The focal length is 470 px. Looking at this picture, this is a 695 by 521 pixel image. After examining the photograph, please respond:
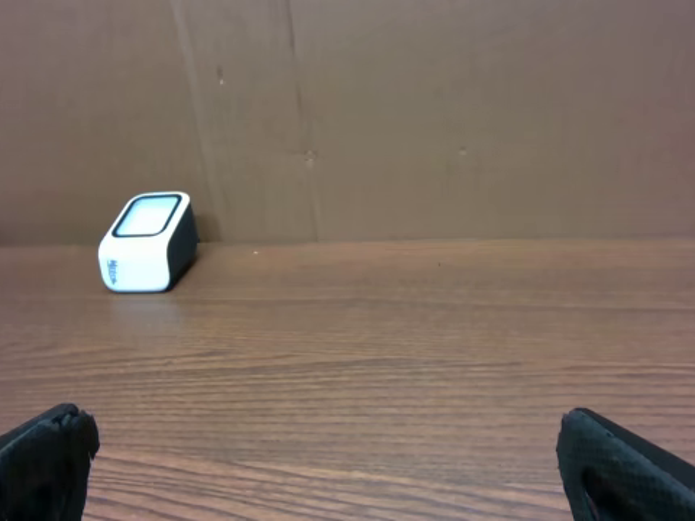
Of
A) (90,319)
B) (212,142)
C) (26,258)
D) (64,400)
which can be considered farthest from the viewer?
(26,258)

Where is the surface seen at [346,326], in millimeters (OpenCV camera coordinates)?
(-1, 64, 458)

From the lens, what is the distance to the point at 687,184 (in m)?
0.549

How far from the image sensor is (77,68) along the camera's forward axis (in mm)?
616

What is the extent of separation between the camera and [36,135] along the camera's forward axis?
0.673 metres

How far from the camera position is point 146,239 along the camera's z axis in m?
0.545

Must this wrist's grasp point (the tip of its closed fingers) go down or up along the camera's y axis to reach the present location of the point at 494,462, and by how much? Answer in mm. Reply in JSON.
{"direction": "down", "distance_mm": 95}

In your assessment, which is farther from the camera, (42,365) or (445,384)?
(42,365)

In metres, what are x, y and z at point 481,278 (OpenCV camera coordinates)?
(0.147, 0.020, 0.522)

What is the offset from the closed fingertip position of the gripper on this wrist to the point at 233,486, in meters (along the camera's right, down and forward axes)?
(-0.071, 0.113, 0.208)

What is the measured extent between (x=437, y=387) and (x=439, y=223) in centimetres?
29.4

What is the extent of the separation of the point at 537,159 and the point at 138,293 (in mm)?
507

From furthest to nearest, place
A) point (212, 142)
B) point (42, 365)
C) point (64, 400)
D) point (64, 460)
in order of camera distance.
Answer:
point (212, 142), point (42, 365), point (64, 400), point (64, 460)

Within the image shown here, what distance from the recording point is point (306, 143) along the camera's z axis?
0.603 metres

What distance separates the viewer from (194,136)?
0.626m

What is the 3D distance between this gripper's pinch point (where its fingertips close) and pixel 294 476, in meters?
0.239

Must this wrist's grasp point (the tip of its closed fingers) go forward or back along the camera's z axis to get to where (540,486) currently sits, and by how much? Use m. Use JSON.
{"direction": "forward", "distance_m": 0.190}

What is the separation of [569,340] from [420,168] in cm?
28.0

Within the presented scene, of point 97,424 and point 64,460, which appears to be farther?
point 97,424

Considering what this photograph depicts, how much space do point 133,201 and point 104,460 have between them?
1.211 ft

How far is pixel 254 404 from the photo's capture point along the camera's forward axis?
370 mm

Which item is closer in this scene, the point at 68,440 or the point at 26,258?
the point at 68,440

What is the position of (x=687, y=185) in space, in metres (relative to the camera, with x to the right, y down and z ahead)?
(0.393, -0.086, 0.550)

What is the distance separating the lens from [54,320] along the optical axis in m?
0.517

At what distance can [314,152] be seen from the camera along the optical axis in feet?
1.992

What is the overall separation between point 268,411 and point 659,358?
1.027 feet

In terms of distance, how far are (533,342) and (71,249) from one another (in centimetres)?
67.0
